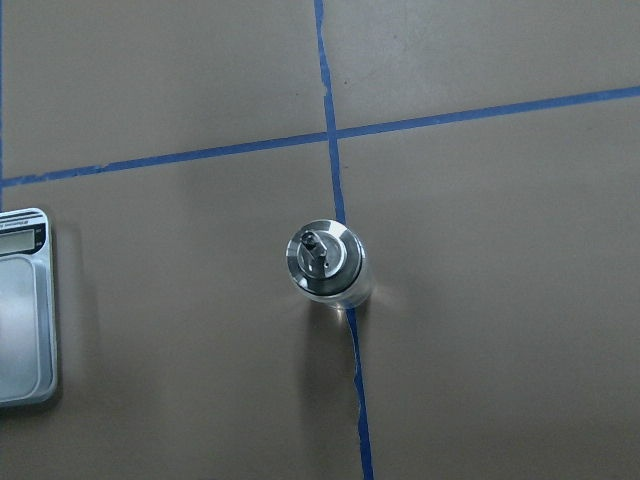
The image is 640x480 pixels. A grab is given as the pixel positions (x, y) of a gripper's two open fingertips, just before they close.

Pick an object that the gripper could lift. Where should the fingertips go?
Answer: [[288, 297], [363, 223]]

